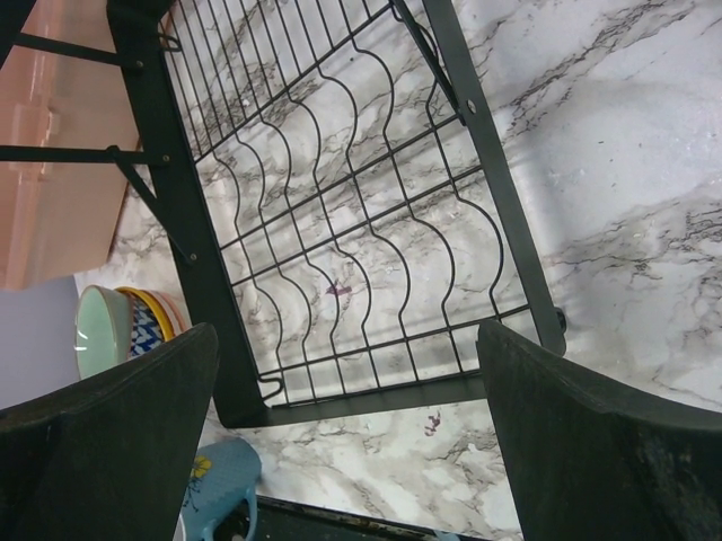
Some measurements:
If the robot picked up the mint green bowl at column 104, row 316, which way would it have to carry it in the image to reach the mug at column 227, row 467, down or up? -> Down.
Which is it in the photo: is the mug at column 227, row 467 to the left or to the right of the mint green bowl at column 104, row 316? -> Right.
